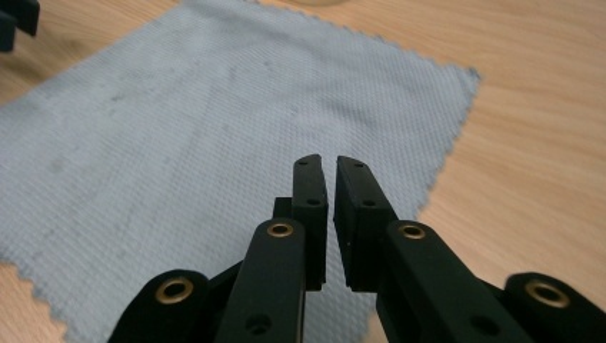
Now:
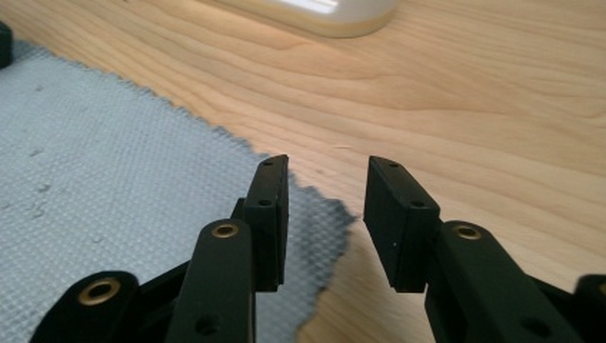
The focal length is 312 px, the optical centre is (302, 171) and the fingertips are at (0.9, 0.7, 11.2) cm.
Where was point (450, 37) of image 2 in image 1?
[391, 10]
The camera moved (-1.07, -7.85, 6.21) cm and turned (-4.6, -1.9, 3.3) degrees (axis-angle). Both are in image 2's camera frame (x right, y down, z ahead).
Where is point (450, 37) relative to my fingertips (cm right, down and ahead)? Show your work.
In image 1: (391, 10)
Lens distortion: small
Corrected for the turn = (391, 10) rotated by (4.6, 1.9, -3.3) degrees = (396, -31)
Shift in y = -31 − 37 = -68 px
Pixels from centre = -31 − 171 = -202 px
Depth = (focal length × move down − pixels from centre × move ahead) ÷ shift = (312 × (-7.85) − (-202) × 6.21) ÷ (-68) = (-2449.2 − (-1254.42)) ÷ (-68) = -1194.78 ÷ (-68) = 17.6 cm
Right of the camera ≈ 8.5 cm
Down from the camera ≈ -7.6 cm
From the fingertips = (right, down, depth) − fingertips = (8.5, -7.6, 17.6) − (0.9, 0.7, 11.2) = (7.6, -8.3, 6.4) cm
Between the fingers? no
